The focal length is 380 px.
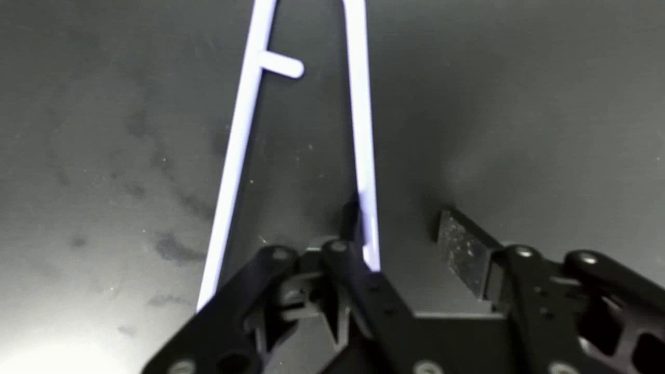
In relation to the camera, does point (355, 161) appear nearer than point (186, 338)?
No

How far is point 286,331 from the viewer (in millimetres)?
96

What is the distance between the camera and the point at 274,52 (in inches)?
5.55

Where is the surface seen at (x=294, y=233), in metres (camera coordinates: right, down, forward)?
(-0.018, 0.020, 0.171)

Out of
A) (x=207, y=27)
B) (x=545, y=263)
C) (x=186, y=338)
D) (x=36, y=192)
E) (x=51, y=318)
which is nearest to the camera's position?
(x=186, y=338)

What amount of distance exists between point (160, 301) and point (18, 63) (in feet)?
0.382

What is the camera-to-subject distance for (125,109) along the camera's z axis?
15.1 centimetres

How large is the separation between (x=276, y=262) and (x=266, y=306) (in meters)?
0.018

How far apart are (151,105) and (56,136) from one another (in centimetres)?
4.4

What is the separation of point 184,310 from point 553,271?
0.536 feet

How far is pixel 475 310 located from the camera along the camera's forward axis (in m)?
0.097

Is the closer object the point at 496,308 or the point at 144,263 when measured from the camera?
the point at 496,308

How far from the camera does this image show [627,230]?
166 millimetres

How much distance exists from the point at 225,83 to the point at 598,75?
5.49 inches

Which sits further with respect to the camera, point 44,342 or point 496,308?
point 44,342

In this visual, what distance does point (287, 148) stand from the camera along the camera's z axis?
15.5cm

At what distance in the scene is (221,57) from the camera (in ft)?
0.467

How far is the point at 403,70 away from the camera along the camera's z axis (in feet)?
0.466

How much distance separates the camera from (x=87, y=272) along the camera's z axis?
18.2 cm

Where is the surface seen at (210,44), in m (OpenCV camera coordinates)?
(-0.046, -0.053, 0.140)

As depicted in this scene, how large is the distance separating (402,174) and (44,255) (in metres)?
0.170

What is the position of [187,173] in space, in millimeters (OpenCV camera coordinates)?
(-62, -7, 161)

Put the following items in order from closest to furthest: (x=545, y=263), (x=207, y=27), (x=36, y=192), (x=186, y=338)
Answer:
(x=186, y=338) → (x=545, y=263) → (x=207, y=27) → (x=36, y=192)
